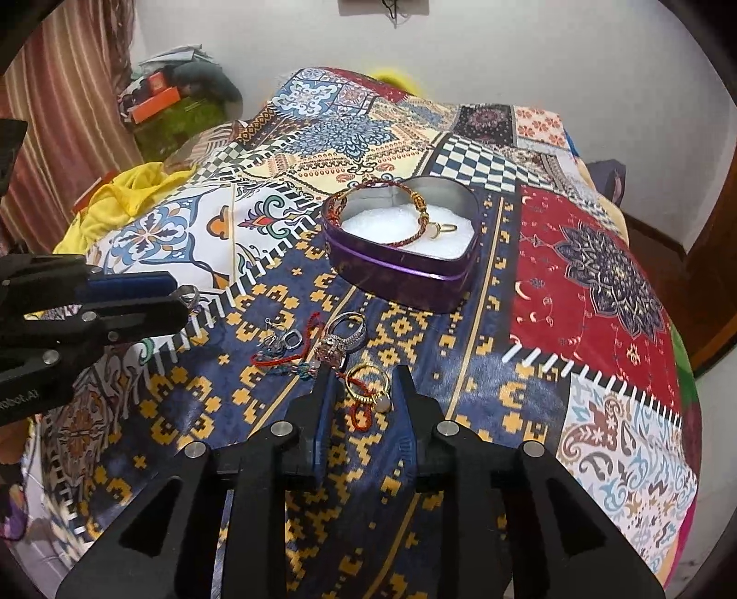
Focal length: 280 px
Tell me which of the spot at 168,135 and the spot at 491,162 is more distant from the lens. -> The spot at 168,135
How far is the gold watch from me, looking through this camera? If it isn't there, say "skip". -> skip
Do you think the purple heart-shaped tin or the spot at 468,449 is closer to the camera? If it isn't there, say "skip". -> The spot at 468,449
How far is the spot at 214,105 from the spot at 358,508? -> 189.3 centimetres
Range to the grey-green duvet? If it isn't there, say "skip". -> skip
